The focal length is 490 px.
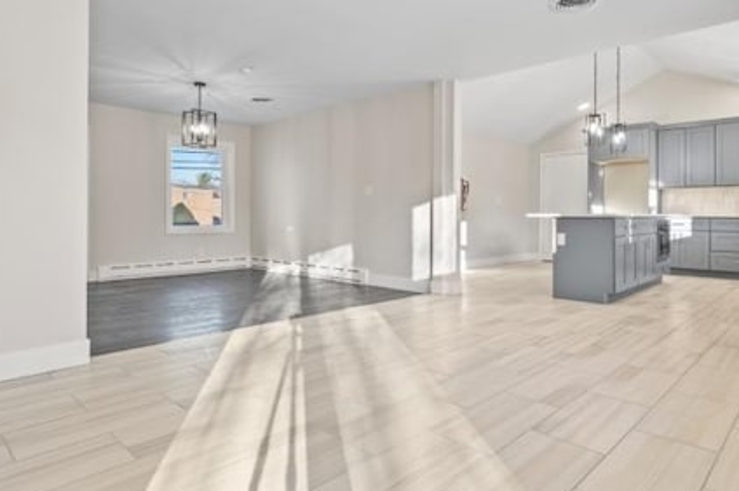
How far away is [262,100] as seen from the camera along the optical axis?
648 centimetres

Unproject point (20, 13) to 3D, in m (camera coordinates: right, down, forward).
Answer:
(-1.89, -1.27, 2.63)

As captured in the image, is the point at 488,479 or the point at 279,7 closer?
the point at 488,479

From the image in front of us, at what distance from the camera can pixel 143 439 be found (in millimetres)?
2069

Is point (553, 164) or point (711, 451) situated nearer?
point (711, 451)

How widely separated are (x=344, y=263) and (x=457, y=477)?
5.12 meters

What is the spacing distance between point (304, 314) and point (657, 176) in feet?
22.0

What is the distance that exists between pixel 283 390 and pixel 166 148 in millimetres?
5967

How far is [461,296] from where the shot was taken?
5.49 m

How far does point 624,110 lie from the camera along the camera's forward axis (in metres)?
8.56

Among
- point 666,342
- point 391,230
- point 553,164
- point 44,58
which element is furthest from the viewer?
point 553,164

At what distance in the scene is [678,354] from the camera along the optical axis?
10.4 feet

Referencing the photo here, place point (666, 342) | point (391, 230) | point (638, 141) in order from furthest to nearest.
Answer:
point (638, 141) → point (391, 230) → point (666, 342)

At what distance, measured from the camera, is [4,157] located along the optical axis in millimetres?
2624

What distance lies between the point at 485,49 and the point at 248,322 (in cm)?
326

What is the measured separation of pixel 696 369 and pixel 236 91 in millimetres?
5499

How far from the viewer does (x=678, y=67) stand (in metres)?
7.47

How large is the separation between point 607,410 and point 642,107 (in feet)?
25.7

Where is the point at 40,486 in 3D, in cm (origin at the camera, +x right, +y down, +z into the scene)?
(-108, 79, 174)

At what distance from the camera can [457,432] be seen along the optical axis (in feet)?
6.81

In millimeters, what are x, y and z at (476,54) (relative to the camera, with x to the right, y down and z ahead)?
(1056, -1870, 4563)

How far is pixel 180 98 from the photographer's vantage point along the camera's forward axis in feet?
21.1

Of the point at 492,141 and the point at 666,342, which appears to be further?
the point at 492,141
